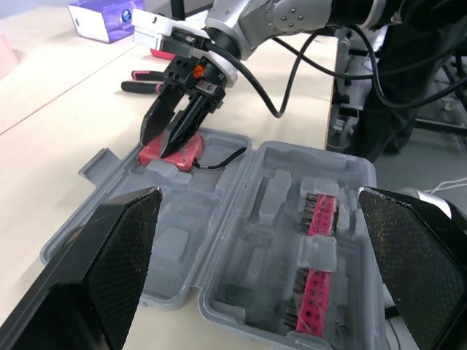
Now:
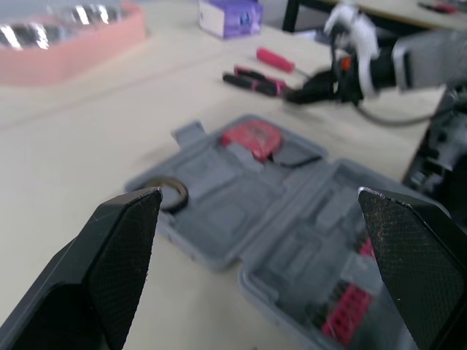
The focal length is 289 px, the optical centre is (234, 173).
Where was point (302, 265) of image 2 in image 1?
[259, 267]
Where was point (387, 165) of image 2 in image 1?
[308, 133]
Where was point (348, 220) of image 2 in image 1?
[288, 203]
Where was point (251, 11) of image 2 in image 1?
[131, 5]
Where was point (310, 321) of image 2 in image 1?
[283, 324]
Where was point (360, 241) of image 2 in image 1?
[306, 221]
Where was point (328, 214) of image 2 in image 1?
[269, 204]
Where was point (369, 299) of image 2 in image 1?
[329, 277]
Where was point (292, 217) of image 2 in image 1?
[235, 221]
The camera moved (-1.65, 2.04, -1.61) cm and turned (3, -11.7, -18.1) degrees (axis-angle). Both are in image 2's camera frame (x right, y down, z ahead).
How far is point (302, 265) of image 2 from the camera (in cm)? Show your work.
Same point in image 1: (259, 267)
Lens distortion: small
With the camera's turn undone = (259, 267) rotated by (-3, 11.7, 18.1) degrees = (285, 300)
Shift in y = 300 - 265 = 35 px
Pixels from centre = 300 - 173 = 127 px
Depth = (focal length * move down - pixels from centre * move ahead) / shift = (289 * 2.04 - 127 * (-1.61)) / 35 = (589.56 - (-204.47)) / 35 = 794.03 / 35 = 22.7 cm
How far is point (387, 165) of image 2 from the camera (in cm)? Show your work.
Same point in image 1: (308, 133)
Lens distortion: small
With the camera's turn undone = (308, 133) rotated by (-3, 11.7, 18.1) degrees = (381, 182)
Shift in y = 182 - 165 = 17 px
Pixels from centre = 182 - 173 = 9 px
Depth = (focal length * move down - pixels from centre * move ahead) / shift = (289 * 2.04 - 9 * (-1.61)) / 17 = (589.56 - (-14.49)) / 17 = 604.05 / 17 = 35.5 cm
